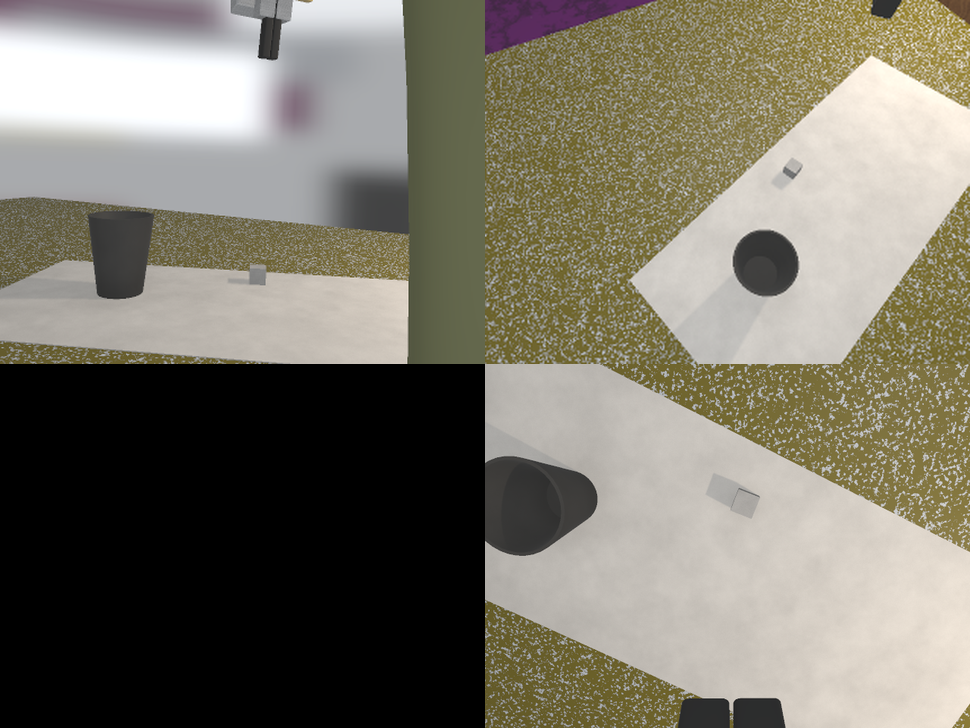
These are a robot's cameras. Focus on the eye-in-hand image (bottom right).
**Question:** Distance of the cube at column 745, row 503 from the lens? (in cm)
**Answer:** Roughly 37.4 cm.

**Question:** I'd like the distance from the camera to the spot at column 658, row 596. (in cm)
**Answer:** 42.5 cm from the camera.

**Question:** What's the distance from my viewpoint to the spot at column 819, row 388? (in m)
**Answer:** Its depth is about 0.371 m.

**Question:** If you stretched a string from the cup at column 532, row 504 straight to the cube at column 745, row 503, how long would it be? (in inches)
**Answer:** Approximately 8.8 in.

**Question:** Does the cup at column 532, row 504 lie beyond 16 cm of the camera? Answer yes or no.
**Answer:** Yes.

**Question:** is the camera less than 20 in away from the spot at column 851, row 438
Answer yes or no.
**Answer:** Yes.

